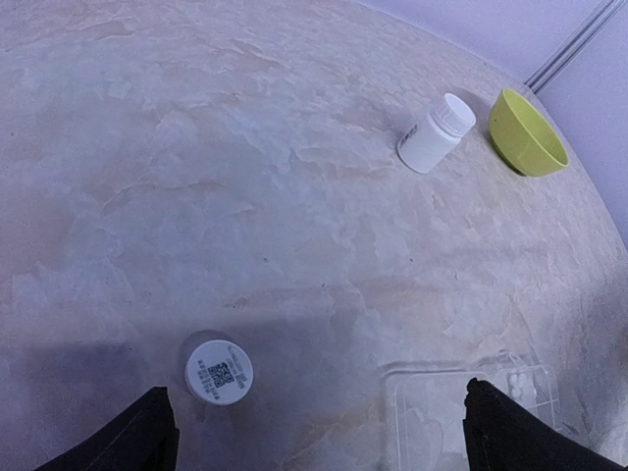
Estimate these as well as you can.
If the aim is to nudge the small white bottle at (439, 131) so it ends up further from the round white bottle cap at (219, 368), should the gripper contact the small white bottle at (439, 131) on its left or right side from the camera's perspective? Left
Turn this picture through a full turn: is the small white bottle at (439, 131) then on the right or left of it? Right
To drag a selection box from the center of the round white bottle cap at (219, 368) to the center of the small white bottle at (439, 131) in top-origin pixel coordinates, would the y displacement be positive or negative? Negative
If a depth map placed the round white bottle cap at (219, 368) at the distance where the small white bottle at (439, 131) really is, would the mapped distance for the round white bottle cap at (219, 368) be too low or too high? Too high
If a level laser beam moves upward across the image from its bottom, which of the round white bottle cap at (219, 368) or the small white bottle at (439, 131) does it cross first? The round white bottle cap
If this photo were rotated 90 degrees counterclockwise, would the round white bottle cap at (219, 368) end up nearer the top or bottom? Bottom
